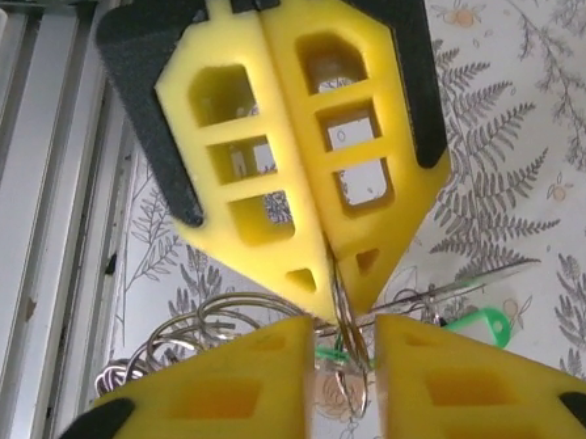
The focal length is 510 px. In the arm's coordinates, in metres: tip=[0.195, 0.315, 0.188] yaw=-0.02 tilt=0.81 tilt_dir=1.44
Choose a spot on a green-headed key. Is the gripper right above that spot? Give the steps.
Green-headed key: at (483, 329)
Spot straight below the gripper: (302, 342)
Gap right in the picture ≈ 0.093 m
Gap up in the picture ≈ 0.005 m
Picture right, in the arm's axes = (cos(yaw), sin(yaw)) = (cos(-0.02), sin(-0.02)) = (1.000, -0.020)
Picture up, in the arm's axes = (-sin(yaw), cos(yaw)) = (0.020, 1.000)
Move = gap right × picture right + gap up × picture up = 0.093 × (1.000, -0.020) + 0.005 × (0.020, 1.000) = (0.093, 0.003) m
New position = tip + move = (0.195, 0.315) + (0.093, 0.003) = (0.288, 0.318) m
Distance to move = √(0.093² + 0.003²) = 0.093 m
Lined up (within 0.02 m)? 0.093 ≥ 0.02, so no
